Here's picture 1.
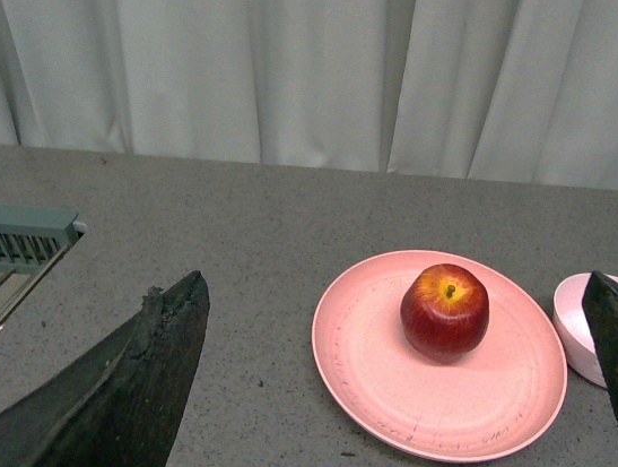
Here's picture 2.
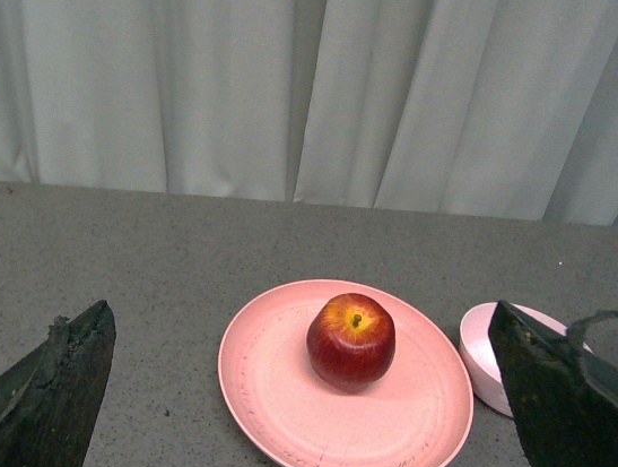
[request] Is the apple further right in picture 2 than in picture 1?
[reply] no
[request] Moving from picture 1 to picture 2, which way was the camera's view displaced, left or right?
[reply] right
